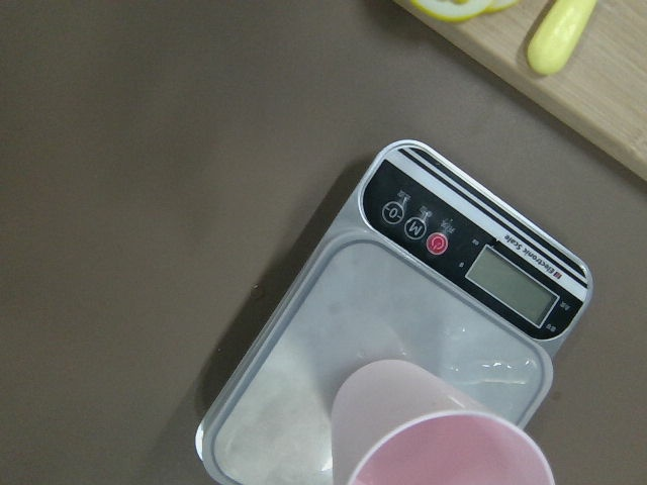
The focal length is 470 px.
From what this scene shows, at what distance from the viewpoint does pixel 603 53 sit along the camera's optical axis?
0.847ft

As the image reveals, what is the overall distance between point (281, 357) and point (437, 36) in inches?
7.49

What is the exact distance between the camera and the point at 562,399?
0.29m

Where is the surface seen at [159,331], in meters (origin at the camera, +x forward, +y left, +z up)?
(0.256, 0.090, -0.048)

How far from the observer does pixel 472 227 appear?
9.86 inches

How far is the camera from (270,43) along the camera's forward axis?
24.7 centimetres

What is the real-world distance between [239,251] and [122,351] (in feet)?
0.27

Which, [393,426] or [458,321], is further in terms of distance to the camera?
[458,321]

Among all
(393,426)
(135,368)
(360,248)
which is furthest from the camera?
(135,368)

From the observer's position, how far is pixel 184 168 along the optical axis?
0.25m

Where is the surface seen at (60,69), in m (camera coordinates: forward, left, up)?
(0.236, 0.133, 0.089)

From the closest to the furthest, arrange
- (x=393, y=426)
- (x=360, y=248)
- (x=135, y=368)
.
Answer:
(x=393, y=426) < (x=360, y=248) < (x=135, y=368)

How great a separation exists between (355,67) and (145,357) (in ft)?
0.64

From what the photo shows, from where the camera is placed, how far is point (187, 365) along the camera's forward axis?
0.853ft

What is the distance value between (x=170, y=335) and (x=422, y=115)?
185mm

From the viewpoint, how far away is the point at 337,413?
21.1 centimetres

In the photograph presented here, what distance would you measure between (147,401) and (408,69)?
0.765 ft

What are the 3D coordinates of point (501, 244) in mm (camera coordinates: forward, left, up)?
(254, -96, 0)

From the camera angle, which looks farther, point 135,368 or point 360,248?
point 135,368

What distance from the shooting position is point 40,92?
0.24 m

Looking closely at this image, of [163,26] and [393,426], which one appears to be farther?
[163,26]

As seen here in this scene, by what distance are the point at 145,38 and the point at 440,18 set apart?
0.493 feet

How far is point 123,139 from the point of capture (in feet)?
0.80
